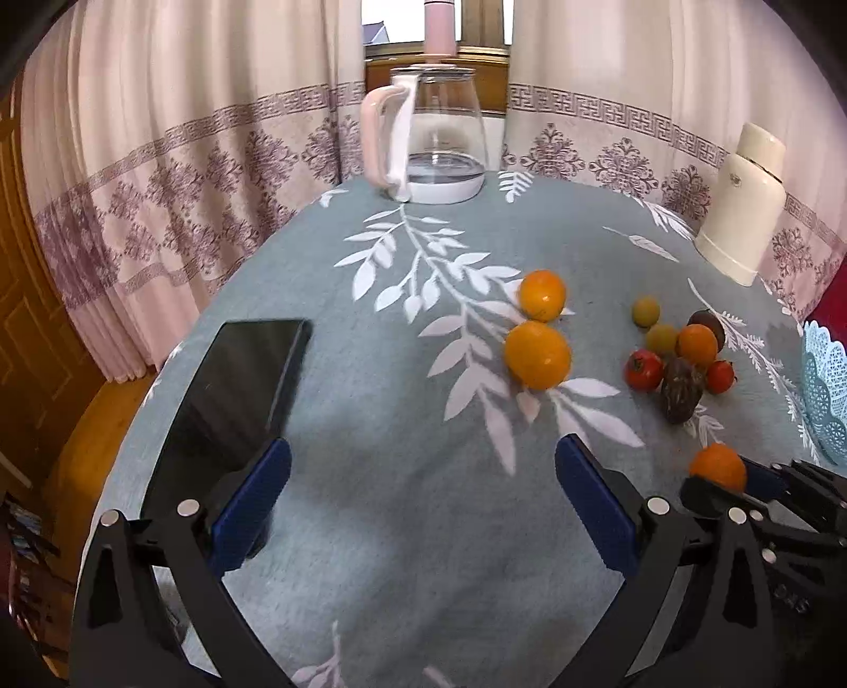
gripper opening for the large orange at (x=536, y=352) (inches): 1.7
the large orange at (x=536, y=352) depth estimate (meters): 0.178
